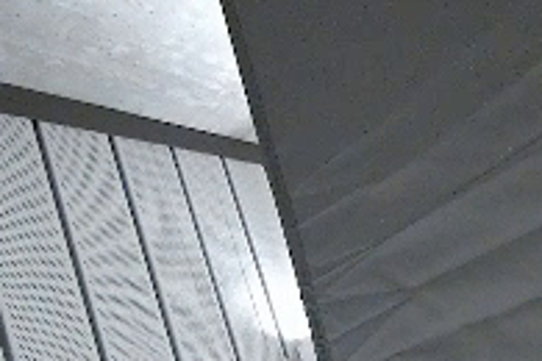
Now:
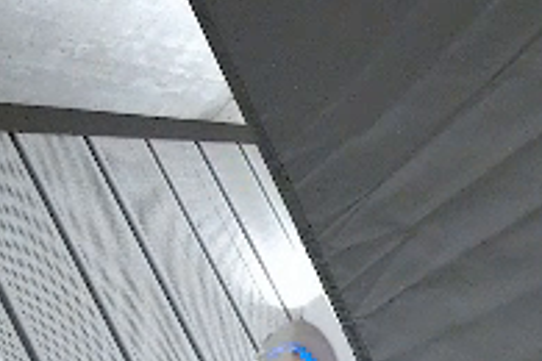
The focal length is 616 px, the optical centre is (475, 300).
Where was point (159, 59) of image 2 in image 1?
[197, 72]
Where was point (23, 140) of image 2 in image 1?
[46, 130]
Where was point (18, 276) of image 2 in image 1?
[9, 266]
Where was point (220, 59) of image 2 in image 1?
[247, 85]
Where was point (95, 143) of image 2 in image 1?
[119, 143]
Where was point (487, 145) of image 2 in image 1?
[503, 219]
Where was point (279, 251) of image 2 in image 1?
[282, 281]
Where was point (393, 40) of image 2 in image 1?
[421, 94]
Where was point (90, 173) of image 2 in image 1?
[107, 173]
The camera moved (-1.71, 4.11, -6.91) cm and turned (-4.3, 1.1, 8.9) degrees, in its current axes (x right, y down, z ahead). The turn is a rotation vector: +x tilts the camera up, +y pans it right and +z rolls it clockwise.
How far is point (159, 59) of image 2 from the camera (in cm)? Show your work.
Match in image 1: (197, 72)
Lens distortion: small, but non-square pixels can throw off triangulation
Depth by eye ≈ 174.6 cm
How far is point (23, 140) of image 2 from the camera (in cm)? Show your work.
Match in image 1: (46, 130)
Lens distortion: small, but non-square pixels can throw off triangulation
Depth by eye ≈ 156.0 cm
